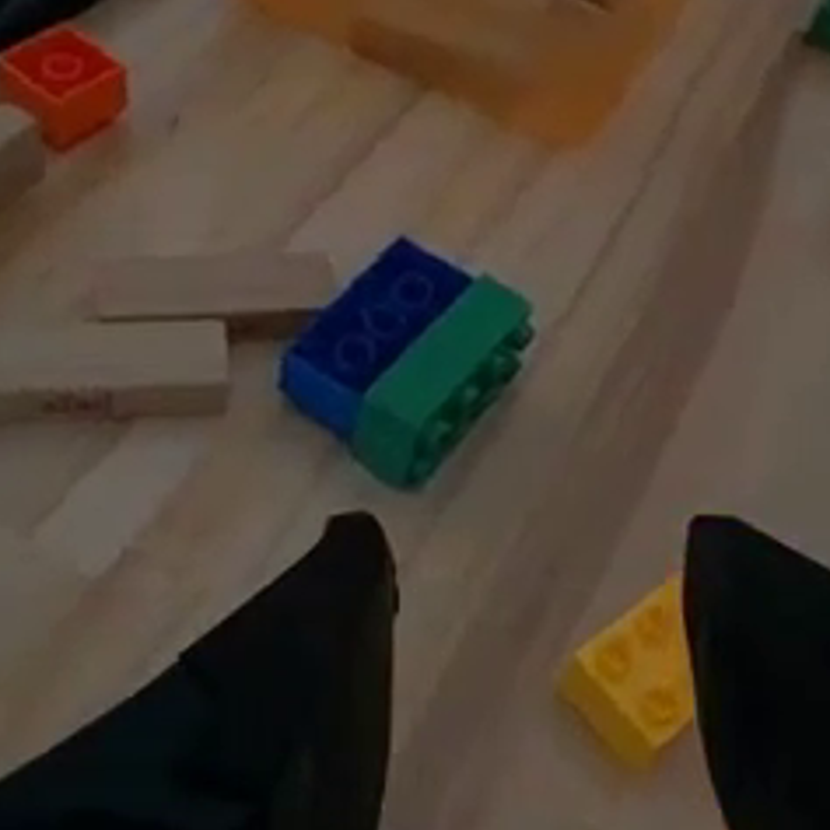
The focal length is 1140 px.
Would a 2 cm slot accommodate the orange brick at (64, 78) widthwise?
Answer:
No
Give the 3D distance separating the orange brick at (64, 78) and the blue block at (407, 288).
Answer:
~14.3 cm
